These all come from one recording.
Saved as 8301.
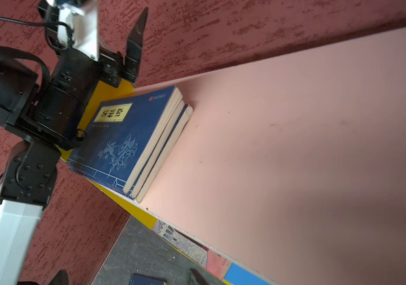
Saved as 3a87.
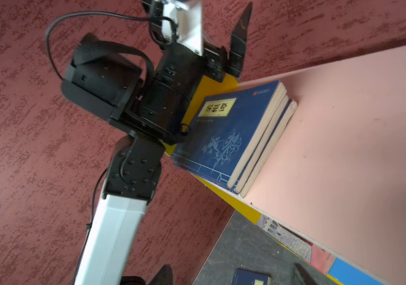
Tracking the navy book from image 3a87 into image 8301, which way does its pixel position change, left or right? left
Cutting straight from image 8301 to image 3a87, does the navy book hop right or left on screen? right
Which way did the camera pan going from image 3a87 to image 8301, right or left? right
